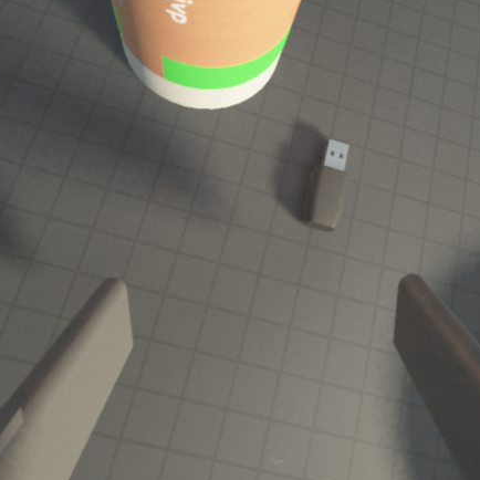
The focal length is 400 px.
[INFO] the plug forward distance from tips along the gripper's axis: 4.7 centimeters
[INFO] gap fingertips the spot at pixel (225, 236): 4.6 centimeters
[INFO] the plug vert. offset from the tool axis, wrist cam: up: 2.3 centimeters
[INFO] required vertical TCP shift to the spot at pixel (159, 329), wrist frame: down: 2.0 centimeters
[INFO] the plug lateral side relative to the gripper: right
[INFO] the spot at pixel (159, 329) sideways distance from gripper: left: 3.5 centimeters
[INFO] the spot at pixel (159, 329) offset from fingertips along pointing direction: 2.4 centimeters
